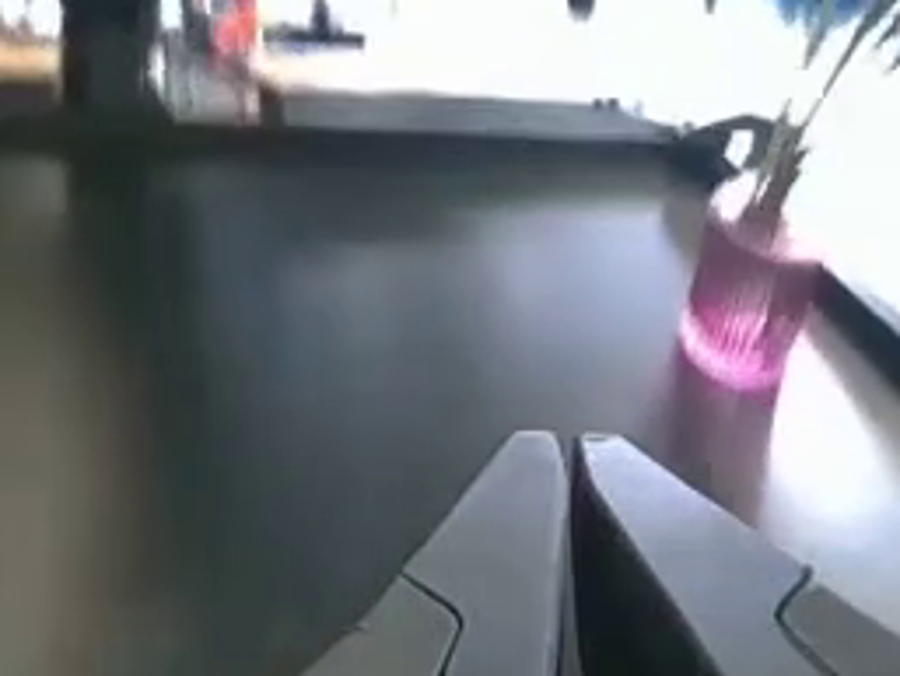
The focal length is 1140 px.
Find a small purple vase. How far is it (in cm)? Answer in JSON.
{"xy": [747, 309], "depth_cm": 49.3}
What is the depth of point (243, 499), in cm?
39.1
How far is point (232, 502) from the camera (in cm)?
39.1
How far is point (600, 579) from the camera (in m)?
0.088
